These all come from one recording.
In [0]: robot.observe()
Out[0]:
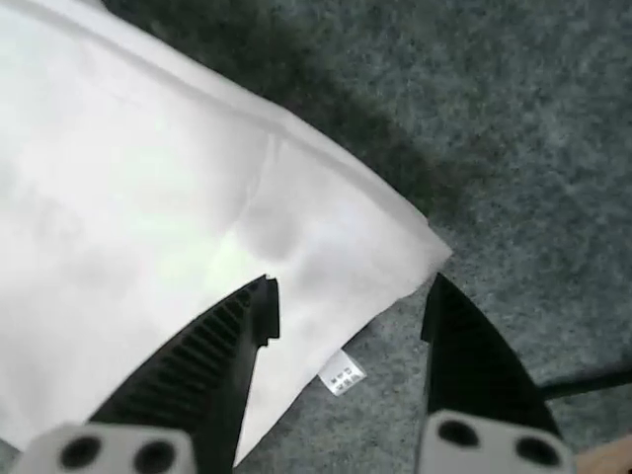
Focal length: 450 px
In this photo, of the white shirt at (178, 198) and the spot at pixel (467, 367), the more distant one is the white shirt at (178, 198).
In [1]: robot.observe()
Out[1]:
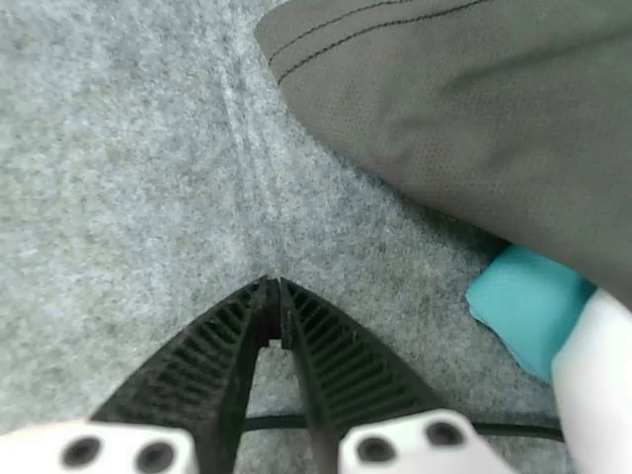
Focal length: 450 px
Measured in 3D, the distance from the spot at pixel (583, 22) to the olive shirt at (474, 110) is 51 mm.
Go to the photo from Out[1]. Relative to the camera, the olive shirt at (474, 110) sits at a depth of 151 mm.
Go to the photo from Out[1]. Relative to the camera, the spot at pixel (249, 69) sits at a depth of 155 mm.
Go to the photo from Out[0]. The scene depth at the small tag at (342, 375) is 161 mm.
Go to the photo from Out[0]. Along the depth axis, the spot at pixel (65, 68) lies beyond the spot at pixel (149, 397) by 50 mm.
